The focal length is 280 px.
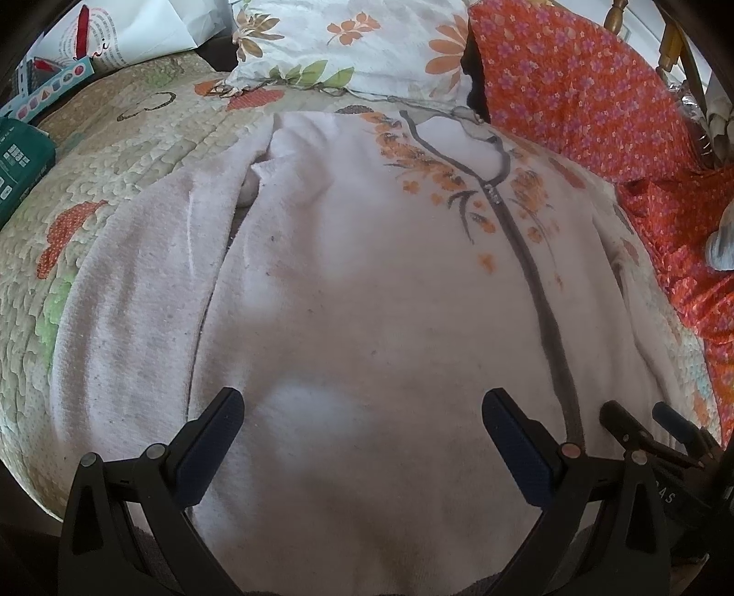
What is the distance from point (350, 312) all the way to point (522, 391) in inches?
4.21

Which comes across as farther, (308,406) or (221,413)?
(308,406)

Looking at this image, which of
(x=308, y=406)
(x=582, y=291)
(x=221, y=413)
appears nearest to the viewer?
(x=221, y=413)

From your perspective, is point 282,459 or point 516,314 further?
point 516,314

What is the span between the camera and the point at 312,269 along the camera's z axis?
15.5cm

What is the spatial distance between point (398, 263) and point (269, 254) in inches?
3.07

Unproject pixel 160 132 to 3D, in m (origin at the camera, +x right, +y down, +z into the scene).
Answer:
(-0.248, -0.213, 0.226)

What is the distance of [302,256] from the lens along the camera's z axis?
15.8 cm

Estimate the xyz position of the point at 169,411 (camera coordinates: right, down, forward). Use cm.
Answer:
(-8.7, 4.7, 9.8)

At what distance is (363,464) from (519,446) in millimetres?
64

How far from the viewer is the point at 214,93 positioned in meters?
0.294

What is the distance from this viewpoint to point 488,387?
13.5 cm

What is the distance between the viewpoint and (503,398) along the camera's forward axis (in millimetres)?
91

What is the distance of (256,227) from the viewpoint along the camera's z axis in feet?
0.517

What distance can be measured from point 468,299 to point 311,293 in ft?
0.311

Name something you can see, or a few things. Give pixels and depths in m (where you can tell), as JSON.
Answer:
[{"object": "pale pink zip cardigan", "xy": [358, 284], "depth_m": 0.156}, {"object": "green box", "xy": [18, 169]}, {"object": "floral pillow", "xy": [358, 41]}]

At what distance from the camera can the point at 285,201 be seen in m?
0.179

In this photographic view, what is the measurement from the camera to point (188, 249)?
146 millimetres
